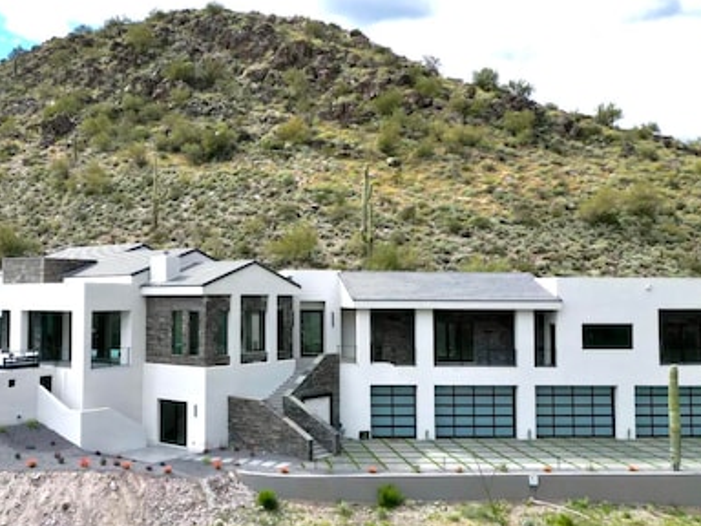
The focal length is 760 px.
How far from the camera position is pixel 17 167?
189 feet

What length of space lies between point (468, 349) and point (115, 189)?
1291 inches

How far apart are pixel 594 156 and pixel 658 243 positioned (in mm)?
15411

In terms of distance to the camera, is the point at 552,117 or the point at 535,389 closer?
the point at 535,389

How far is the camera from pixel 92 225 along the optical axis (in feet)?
159

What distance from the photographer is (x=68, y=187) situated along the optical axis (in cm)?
5348

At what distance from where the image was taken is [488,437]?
27.8 m

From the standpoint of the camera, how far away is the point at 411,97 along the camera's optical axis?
65222 millimetres

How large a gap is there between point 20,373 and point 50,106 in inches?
1884

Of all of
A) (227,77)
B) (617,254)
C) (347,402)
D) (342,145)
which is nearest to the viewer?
(347,402)

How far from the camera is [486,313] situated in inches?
1144

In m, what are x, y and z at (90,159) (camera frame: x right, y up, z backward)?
(-20.21, 8.05, -57.46)

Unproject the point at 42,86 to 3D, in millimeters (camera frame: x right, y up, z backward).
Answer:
(-29585, 17020, -70581)

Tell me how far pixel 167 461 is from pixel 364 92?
159ft

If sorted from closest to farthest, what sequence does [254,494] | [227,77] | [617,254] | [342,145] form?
[254,494] → [617,254] → [342,145] → [227,77]

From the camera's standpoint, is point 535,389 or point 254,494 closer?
point 254,494

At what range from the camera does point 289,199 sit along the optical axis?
50.0 metres

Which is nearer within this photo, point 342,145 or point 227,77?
point 342,145

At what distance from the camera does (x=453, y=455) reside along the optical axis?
80.9 feet

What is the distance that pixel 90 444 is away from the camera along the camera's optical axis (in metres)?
22.8

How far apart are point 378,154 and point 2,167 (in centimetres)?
2950

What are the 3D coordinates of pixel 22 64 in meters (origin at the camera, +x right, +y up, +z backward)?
(-33.46, 20.32, -74.68)

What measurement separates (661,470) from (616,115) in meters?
53.1
